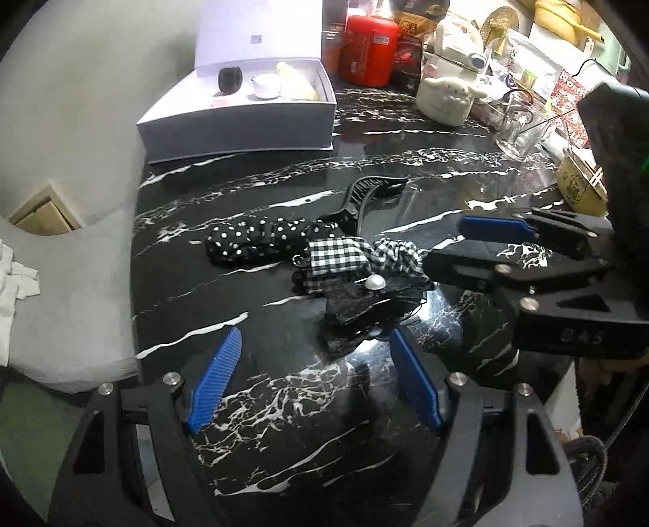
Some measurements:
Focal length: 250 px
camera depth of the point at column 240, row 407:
124 millimetres
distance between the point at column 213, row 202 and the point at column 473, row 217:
213 millimetres
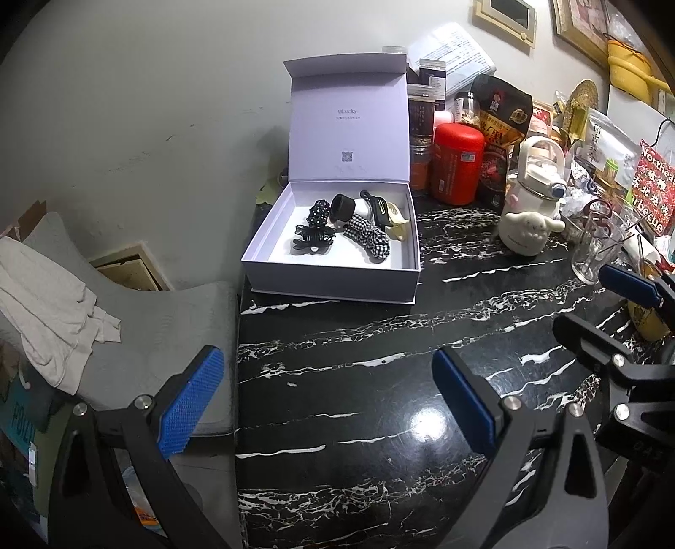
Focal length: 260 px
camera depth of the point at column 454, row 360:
92 millimetres
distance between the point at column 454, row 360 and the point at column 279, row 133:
600 millimetres
